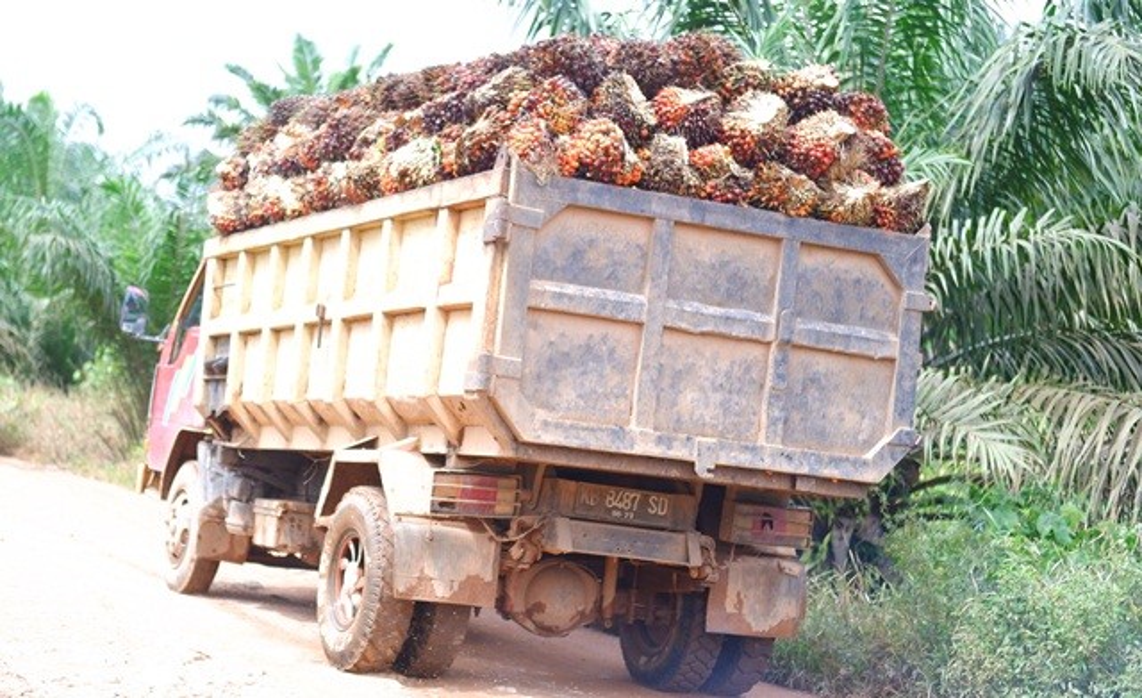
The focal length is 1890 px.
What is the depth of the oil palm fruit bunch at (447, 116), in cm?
922.7
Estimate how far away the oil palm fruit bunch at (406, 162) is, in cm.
924.2
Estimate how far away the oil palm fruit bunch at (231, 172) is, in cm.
1217.2
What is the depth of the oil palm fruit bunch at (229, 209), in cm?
1188.3
